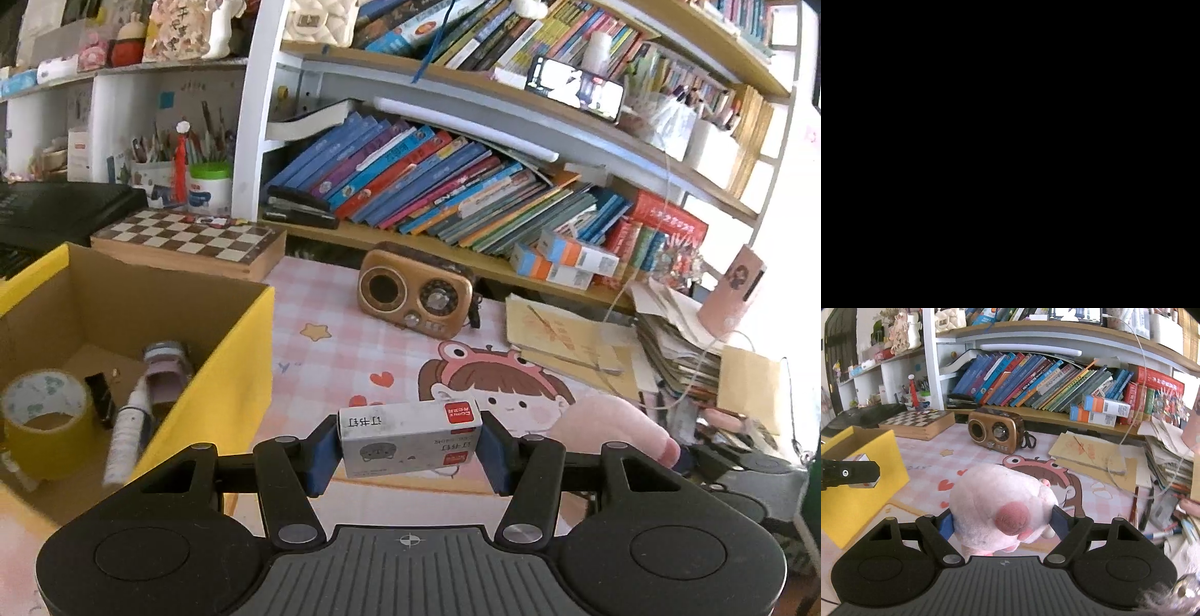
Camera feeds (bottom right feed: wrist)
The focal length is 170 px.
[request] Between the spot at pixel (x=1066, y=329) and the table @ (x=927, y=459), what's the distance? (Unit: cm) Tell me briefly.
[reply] It's about 51.7 centimetres.
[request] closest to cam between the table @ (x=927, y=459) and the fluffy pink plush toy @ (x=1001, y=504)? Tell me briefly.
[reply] The closer one is the fluffy pink plush toy.
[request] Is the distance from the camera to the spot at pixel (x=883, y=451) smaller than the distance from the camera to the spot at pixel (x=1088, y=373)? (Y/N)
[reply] Y
